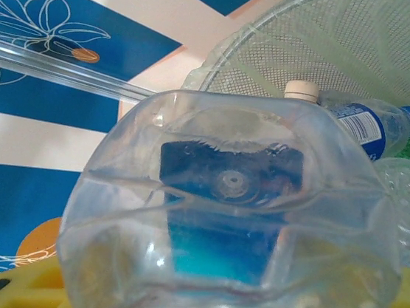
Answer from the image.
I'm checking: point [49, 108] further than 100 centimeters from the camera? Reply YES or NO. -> NO
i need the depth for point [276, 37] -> In this image, the depth of point [276, 37] is roughly 23.4 centimeters.
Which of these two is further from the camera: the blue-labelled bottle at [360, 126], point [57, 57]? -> Of the blue-labelled bottle at [360, 126] and point [57, 57], the one sitting further away is point [57, 57].
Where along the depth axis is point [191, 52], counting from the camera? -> Point [191, 52] is at a depth of 62.0 centimeters.
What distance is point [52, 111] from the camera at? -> In this image, the depth of point [52, 111] is roughly 68.0 centimeters.
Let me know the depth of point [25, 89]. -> Along the camera's viewing axis, point [25, 89] is 64.8 centimeters out.
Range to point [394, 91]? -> The distance from the camera to point [394, 91] comes out to 27.4 centimeters.
